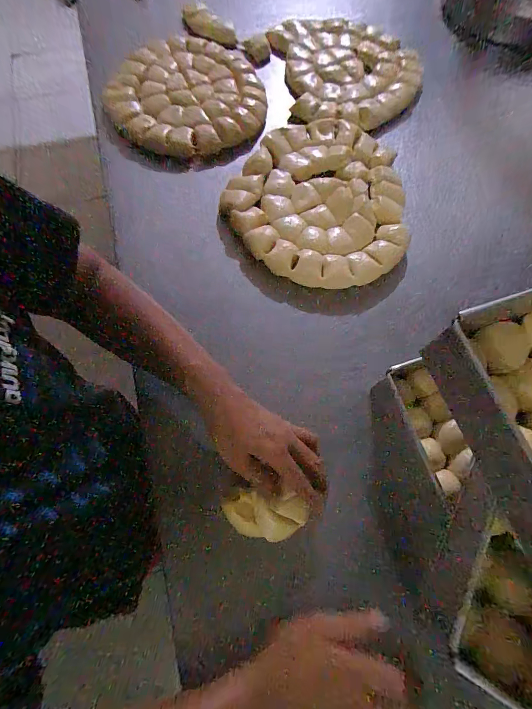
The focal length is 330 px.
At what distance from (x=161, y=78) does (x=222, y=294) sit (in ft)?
1.38

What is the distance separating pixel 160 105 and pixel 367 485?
65.3cm

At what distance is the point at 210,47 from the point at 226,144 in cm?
21.9

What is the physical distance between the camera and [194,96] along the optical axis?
0.55m

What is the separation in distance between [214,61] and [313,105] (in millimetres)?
198

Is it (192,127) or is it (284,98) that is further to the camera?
(284,98)

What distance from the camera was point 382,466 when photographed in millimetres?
349

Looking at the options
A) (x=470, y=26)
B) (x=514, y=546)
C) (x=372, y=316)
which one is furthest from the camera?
(x=470, y=26)

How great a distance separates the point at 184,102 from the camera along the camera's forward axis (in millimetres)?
544

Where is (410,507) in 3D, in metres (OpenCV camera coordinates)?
(0.143, 0.151, 0.325)

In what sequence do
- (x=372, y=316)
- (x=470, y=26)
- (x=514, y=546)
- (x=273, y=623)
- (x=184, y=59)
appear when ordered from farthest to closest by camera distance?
(x=184, y=59) → (x=470, y=26) → (x=372, y=316) → (x=273, y=623) → (x=514, y=546)

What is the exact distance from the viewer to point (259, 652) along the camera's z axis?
0.28 m

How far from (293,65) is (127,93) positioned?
0.30 metres

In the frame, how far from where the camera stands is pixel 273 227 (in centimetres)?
46.4

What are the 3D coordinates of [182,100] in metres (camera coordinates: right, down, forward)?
(-0.138, -0.421, 0.545)

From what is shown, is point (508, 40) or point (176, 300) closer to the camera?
point (176, 300)

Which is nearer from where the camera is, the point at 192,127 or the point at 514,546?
the point at 514,546

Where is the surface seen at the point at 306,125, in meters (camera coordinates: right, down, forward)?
(0.067, -0.381, 0.547)

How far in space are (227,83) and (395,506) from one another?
0.69 m

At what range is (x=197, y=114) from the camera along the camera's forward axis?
534 mm

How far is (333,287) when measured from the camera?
446mm

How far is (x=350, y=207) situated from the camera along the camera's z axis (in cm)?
46.6

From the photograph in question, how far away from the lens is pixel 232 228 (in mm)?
467
